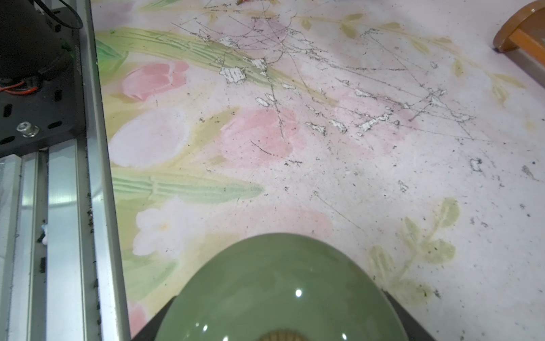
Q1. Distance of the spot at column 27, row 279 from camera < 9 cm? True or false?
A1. false

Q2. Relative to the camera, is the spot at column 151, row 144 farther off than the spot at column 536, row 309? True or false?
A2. true

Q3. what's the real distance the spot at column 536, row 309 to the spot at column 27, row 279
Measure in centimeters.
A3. Somewhere around 31.5 cm.

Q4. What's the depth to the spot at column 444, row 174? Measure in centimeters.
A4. That's 17.4 cm.

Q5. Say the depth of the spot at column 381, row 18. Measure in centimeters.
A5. About 27.5 cm from the camera.

